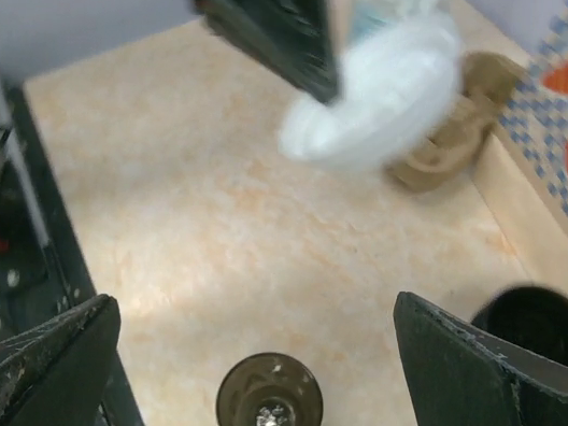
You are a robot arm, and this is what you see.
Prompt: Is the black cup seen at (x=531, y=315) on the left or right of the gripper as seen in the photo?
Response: From what I can see, right.

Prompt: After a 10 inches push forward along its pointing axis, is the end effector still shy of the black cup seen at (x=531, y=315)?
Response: no

